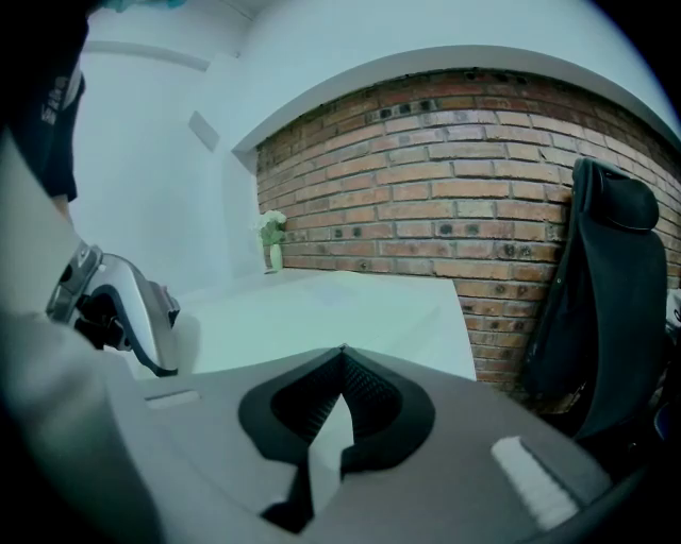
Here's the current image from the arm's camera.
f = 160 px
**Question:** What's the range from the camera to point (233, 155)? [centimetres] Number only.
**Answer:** 65

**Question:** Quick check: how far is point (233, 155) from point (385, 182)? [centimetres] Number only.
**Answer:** 81

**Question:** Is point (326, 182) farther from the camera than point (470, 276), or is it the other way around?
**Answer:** point (326, 182)

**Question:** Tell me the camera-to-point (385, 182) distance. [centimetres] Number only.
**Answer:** 47

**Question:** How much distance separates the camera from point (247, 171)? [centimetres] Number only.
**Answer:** 73

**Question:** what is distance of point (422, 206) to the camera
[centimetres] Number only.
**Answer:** 43

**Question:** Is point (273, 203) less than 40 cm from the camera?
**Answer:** No

